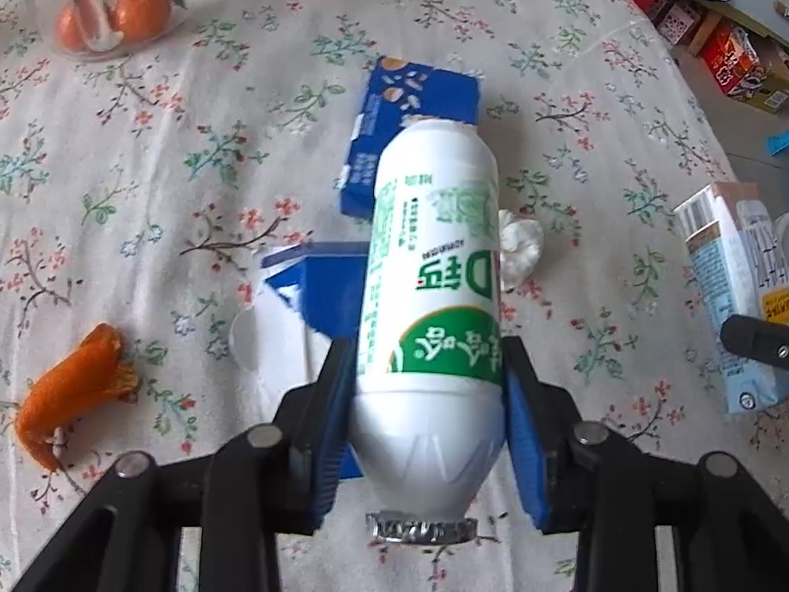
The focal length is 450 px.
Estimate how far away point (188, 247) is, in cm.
18.4
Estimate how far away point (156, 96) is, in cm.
21.2
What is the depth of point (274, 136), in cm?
22.3
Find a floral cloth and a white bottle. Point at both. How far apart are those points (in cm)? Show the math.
Floral cloth: at (53, 198), depth: about 17.4 cm
White bottle: at (427, 416), depth: about 8.8 cm
Difference in the image plane: about 20.1 cm
Depth difference = 17.4 - 8.8 = 8.6 cm
Total distance = sqrt(difference in the image plane^2 + depth difference^2) = sqrt(20.1^2 + 8.6^2) = 21.9 cm
